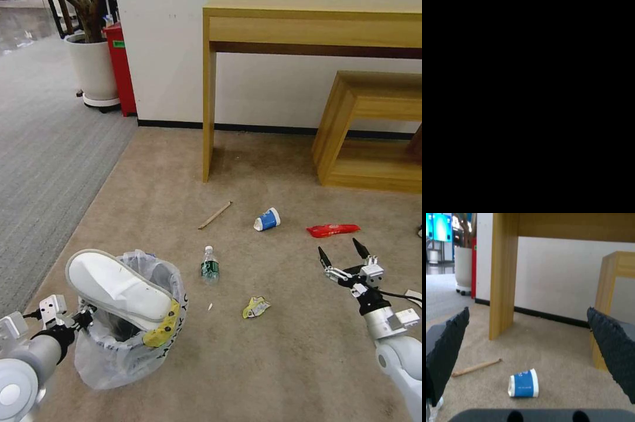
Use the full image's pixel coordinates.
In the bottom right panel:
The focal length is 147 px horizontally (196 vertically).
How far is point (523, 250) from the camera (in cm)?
149.1
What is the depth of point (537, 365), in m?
0.804
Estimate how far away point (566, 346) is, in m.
1.016
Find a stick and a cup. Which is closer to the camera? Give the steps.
Stick: at (476, 367), depth ≈ 71.3 cm
Cup: at (523, 383), depth ≈ 59.2 cm
Comparison: 59.2 < 71.3
Closer to the camera: cup
